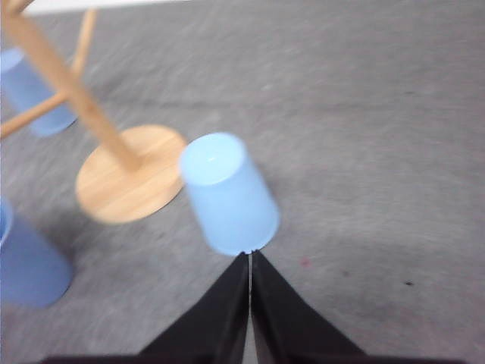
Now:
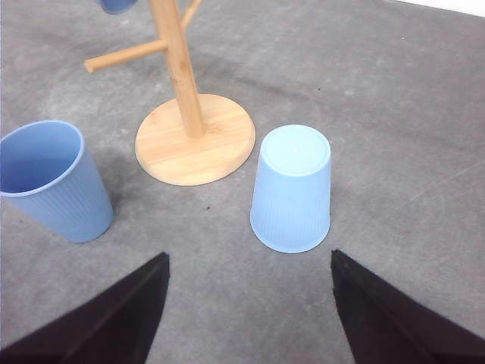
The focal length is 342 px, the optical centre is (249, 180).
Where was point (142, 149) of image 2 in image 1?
[85, 199]
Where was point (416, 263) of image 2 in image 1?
[362, 225]
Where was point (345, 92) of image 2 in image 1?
[264, 88]
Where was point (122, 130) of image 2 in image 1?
[63, 187]
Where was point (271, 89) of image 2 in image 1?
[196, 105]
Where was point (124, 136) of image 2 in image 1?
[66, 191]
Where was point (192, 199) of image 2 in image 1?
[144, 231]
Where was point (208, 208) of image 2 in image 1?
[162, 235]
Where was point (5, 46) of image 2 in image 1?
out of view
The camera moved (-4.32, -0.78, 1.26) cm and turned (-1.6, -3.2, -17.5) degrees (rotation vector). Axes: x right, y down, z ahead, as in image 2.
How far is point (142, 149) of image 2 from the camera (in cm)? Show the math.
In image 1: (85, 199)
Lens distortion: small
Corrected for the turn = (85, 199) rotated by (1.6, 3.2, 17.5) degrees = (111, 143)
Shift in x = 111 - 142 = -31 px
Pixels from centre = 111 - 249 = -138 px
Depth = (focal length × move right - pixels from centre × move ahead) / shift = (342 × (-4.32) - (-138) × 1.26) / (-31) = (-1477.44 - (-173.88)) / (-31) = -1303.56 / (-31) = 42.1 cm
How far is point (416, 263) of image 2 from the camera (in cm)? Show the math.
In image 1: (362, 225)
Lens distortion: small
Corrected for the turn = (362, 225) rotated by (1.6, 3.2, 17.5) degrees = (365, 251)
Shift in x = 365 - 416 = -51 px
Pixels from centre = 365 - 249 = 116 px
Depth = (focal length × move right - pixels from centre × move ahead) / shift = (342 × (-4.32) - 116 × 1.26) / (-51) = (-1477.44 - 146.16) / (-51) = -1623.6 / (-51) = 31.8 cm
